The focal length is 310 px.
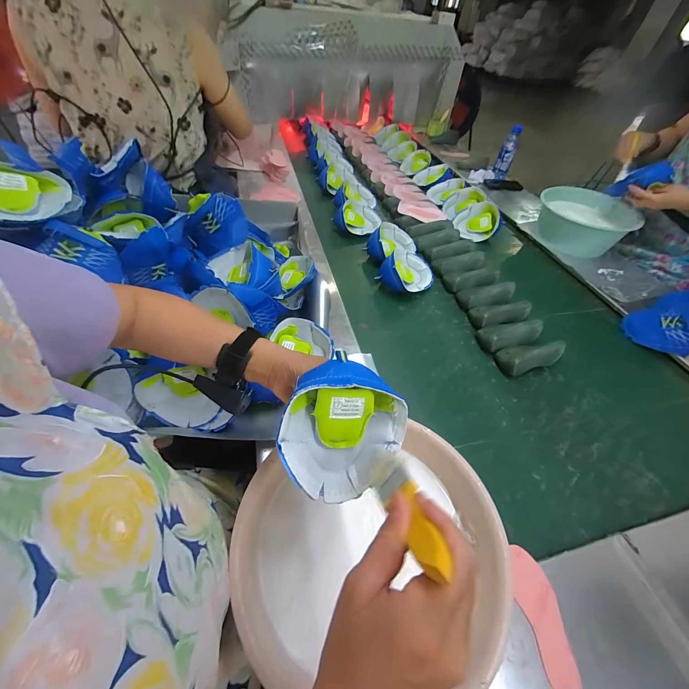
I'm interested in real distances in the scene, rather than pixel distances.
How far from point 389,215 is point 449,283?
0.464 metres

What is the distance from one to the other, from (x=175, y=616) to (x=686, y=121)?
1.769 metres

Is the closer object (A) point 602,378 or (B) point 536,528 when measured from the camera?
(B) point 536,528

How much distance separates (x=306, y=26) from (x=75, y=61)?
4.235 feet

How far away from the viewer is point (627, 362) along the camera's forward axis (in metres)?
0.786

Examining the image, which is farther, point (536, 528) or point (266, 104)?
point (266, 104)

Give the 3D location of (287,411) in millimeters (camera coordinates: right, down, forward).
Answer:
(-54, 64, 289)

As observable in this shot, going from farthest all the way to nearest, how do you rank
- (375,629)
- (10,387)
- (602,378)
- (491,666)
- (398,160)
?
1. (398,160)
2. (602,378)
3. (491,666)
4. (10,387)
5. (375,629)

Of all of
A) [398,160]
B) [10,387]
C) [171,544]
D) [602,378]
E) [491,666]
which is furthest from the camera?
[398,160]

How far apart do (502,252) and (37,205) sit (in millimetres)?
1247

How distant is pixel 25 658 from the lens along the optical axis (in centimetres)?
13.3

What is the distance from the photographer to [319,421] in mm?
313

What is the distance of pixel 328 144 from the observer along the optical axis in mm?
1561

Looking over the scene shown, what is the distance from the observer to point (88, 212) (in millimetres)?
613

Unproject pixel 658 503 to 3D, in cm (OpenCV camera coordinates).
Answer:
(56.3, 28.6, 54.7)

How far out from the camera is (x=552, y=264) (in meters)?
1.073

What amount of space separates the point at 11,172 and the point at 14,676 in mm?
635

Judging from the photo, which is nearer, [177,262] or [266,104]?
[177,262]

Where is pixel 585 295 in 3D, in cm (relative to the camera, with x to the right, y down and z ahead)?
(76.9, -15.7, 97.2)

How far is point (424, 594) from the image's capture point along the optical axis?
0.159m

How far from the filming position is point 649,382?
0.749m

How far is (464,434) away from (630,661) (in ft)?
1.110

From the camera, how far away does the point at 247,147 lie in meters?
1.427
